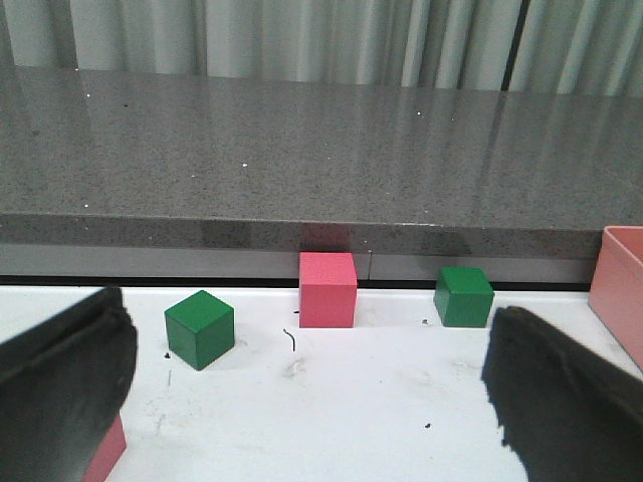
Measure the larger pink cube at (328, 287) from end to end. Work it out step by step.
True span: about 8.0 cm
Edges: (328, 253), (328, 326)
Span in pixels = 326 - 253 = 73 px
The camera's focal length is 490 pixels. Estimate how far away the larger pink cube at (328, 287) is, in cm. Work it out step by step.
Distance = focal length * true span / span in pixels = 490 * 8.0 / 73 = 53.7 cm
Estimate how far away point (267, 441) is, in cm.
41.3
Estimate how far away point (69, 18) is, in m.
1.04
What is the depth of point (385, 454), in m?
0.41
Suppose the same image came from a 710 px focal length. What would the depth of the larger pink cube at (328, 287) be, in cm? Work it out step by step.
Distance = focal length * true span / span in pixels = 710 * 8.0 / 73 = 77.8 cm
